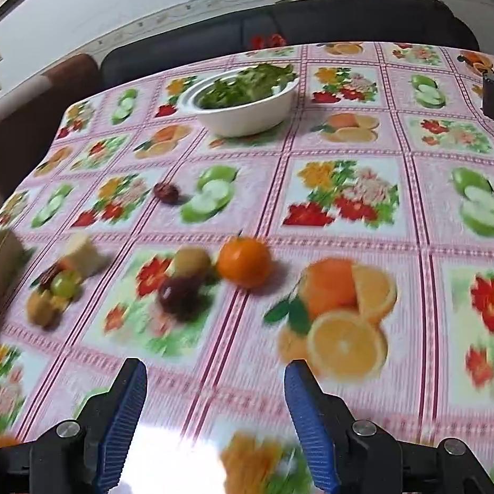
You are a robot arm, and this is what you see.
> Which direction, right or left, gets the small dark red round fruit at 165,191 over to the orange round fruit at 245,260?
right
> Is the orange round fruit at 245,260 wider than 0.06m in width? True or false?
False.
> Would you say the orange round fruit at 245,260 is farther from the viewer than the small dark red round fruit at 165,191, or closer to the viewer?
closer
